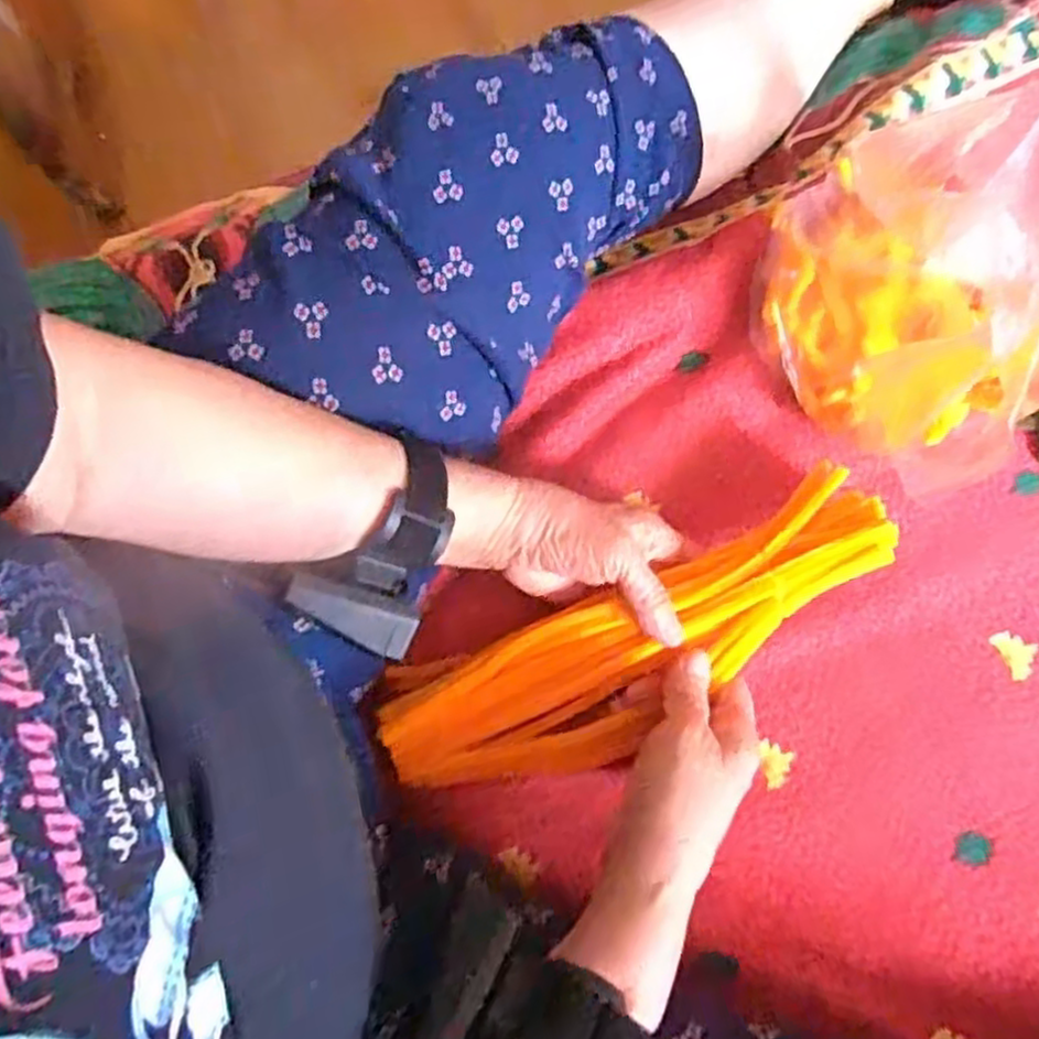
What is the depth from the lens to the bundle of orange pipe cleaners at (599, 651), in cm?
43.6
